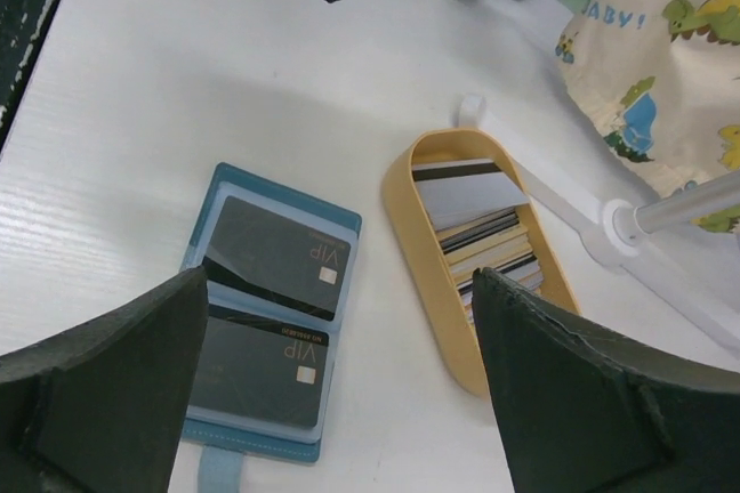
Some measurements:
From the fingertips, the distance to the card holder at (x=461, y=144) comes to 26 centimeters.
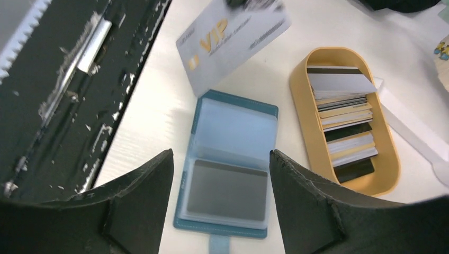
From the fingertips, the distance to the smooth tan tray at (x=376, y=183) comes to 24 centimeters.
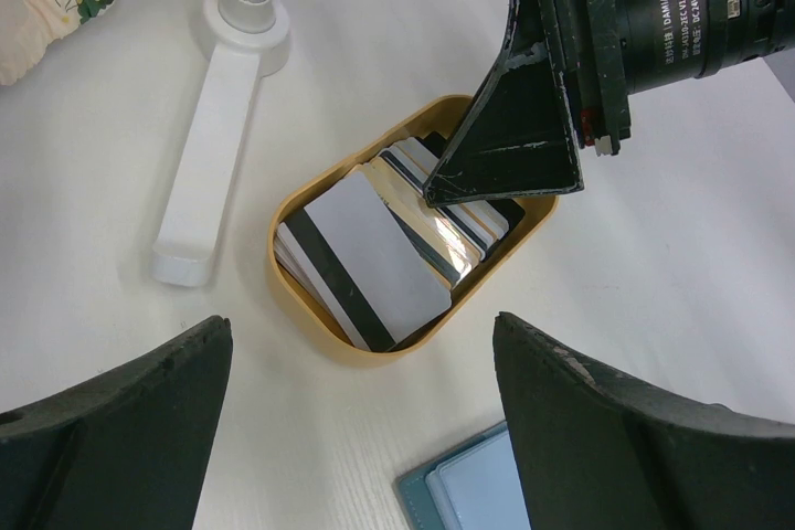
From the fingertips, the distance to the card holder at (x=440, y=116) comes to 20 centimeters.
